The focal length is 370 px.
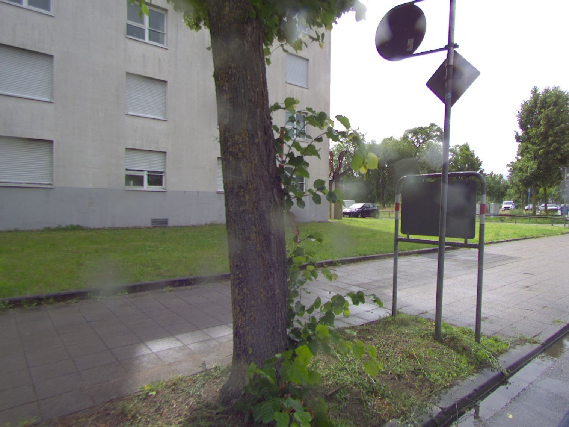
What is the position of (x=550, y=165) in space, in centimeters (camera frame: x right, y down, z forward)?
(2355, -408, 3211)

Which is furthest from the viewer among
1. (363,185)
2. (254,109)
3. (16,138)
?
(363,185)

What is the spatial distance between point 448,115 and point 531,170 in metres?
34.2

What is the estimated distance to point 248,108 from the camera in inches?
92.1

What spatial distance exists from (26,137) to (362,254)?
36.4ft

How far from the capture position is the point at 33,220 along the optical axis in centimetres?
1222

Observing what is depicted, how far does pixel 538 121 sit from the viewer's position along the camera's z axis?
107 ft

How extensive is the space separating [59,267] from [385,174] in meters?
49.0

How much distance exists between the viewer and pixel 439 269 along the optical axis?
7737 millimetres

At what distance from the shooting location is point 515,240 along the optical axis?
1358cm

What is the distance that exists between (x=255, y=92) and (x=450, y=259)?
8.24 m

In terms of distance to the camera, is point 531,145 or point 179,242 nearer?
point 179,242

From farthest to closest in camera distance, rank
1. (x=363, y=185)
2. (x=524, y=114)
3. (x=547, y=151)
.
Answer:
1. (x=363, y=185)
2. (x=524, y=114)
3. (x=547, y=151)

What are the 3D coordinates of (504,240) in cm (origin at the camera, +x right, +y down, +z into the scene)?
(800, 95, 1329)

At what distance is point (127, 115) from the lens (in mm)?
13886

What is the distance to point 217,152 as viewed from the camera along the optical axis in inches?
637

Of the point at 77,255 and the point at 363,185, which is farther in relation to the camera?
the point at 363,185

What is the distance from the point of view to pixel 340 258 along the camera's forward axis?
26.2 feet

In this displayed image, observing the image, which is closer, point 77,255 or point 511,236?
point 77,255

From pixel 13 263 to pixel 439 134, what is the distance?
60.4 m

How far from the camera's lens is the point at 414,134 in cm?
5904

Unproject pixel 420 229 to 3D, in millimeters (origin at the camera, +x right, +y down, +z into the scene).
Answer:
(1584, 179, 4298)

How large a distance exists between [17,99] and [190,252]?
329 inches
